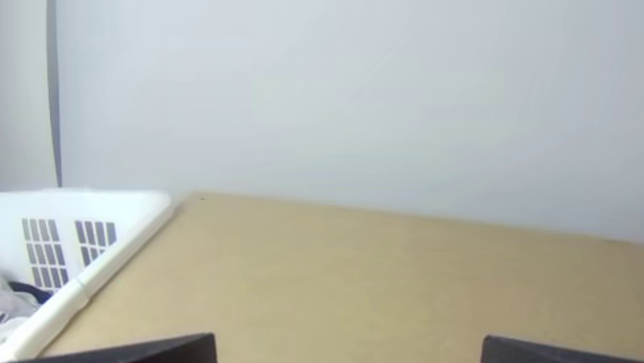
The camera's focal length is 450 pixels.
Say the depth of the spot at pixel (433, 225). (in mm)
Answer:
552 mm
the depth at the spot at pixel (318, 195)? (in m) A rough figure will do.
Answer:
0.72 m
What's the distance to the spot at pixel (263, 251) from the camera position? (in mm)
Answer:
468 mm
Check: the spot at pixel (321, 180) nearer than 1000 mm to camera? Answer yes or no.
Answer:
yes
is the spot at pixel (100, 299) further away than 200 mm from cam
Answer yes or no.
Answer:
yes
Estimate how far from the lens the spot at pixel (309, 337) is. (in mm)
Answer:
335 mm
